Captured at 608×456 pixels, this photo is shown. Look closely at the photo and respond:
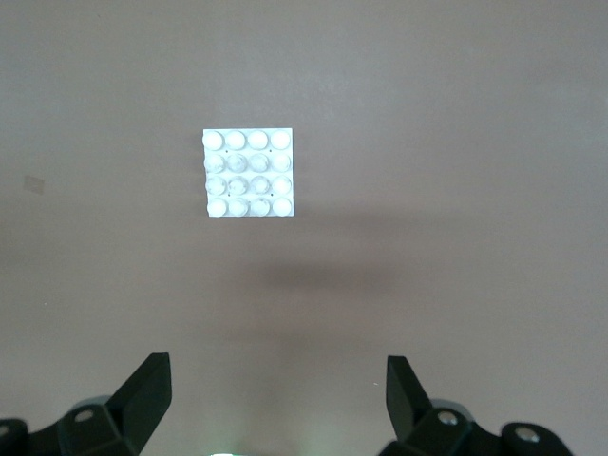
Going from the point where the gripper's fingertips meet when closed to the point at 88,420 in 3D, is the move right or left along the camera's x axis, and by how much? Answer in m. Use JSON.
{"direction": "left", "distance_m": 0.051}

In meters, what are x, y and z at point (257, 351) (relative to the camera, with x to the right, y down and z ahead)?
(-0.080, 0.201, 0.606)

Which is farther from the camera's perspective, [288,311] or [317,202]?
[288,311]

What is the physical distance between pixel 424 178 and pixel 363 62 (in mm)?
185

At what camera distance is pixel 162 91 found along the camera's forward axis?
20.45 inches

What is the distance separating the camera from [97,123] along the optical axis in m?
0.530

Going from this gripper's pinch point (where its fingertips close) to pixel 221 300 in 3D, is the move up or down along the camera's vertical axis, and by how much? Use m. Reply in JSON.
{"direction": "down", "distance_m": 0.054}

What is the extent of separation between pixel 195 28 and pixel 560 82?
20.09 inches

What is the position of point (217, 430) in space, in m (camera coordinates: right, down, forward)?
(-0.157, 0.354, 0.642)

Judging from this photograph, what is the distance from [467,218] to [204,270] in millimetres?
411

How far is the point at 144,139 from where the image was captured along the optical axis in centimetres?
53.4

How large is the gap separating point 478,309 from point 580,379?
0.222 meters

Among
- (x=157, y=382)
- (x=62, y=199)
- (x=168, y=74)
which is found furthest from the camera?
(x=62, y=199)

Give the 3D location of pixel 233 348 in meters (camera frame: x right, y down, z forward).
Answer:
(-0.121, 0.196, 0.606)

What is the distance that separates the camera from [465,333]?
0.593 meters

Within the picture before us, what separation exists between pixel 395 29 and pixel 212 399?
2.114 feet

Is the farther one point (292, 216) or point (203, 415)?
point (203, 415)

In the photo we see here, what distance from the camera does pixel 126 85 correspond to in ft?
1.698

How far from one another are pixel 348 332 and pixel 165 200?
13.91 inches

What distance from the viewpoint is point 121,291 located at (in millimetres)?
587

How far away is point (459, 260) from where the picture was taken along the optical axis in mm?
566

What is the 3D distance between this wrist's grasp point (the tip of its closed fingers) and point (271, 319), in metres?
0.440

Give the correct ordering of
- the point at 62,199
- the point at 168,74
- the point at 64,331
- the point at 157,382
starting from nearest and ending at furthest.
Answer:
the point at 157,382 < the point at 168,74 < the point at 62,199 < the point at 64,331

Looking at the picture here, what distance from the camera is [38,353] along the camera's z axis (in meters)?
0.614

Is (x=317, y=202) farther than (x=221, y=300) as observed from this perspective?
No

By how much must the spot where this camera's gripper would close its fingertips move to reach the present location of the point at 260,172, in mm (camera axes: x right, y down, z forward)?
(-55, -142, 367)

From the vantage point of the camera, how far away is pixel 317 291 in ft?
1.907
